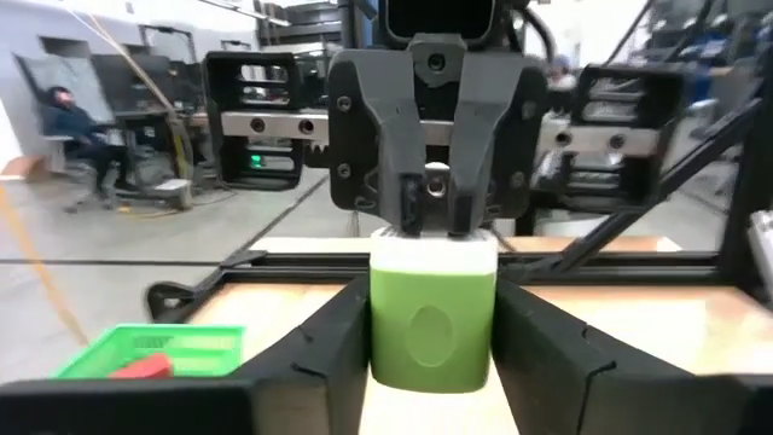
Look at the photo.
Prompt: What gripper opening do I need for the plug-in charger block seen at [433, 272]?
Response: About 2.7 cm across.

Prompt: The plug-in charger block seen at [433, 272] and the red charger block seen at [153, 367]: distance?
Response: Straight line: 35.9 cm.

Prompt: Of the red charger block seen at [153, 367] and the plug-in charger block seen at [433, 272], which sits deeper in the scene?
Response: My answer is the red charger block.

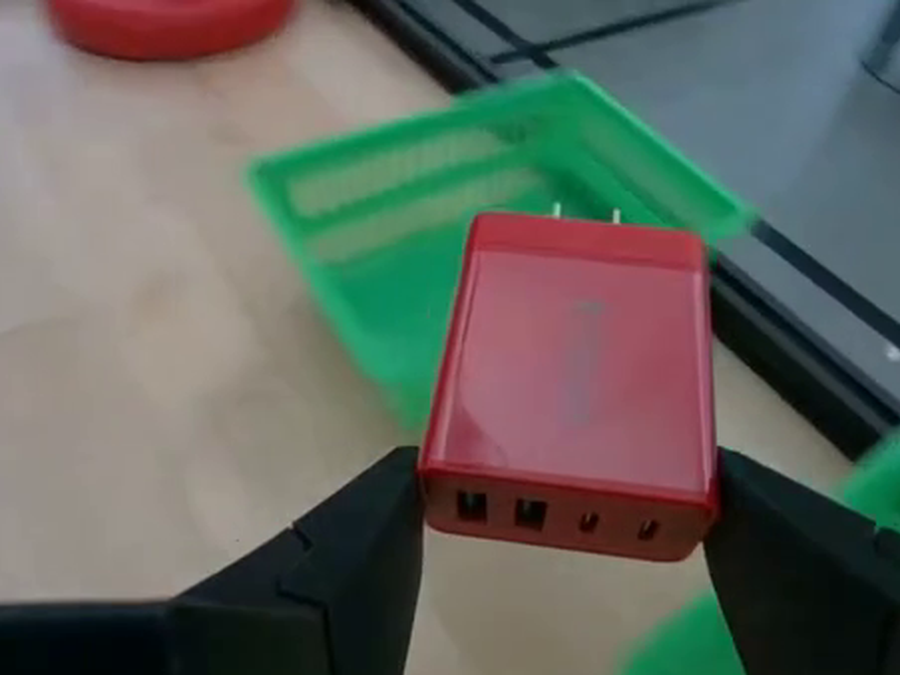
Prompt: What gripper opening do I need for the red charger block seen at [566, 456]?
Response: About 4.6 cm across.

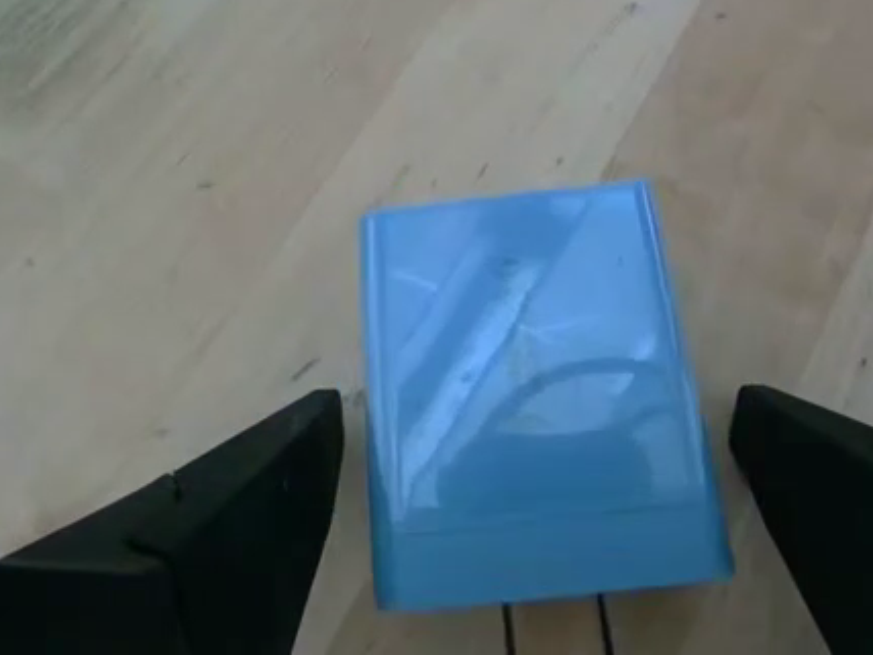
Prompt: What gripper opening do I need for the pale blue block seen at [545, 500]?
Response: About 4.2 cm across.

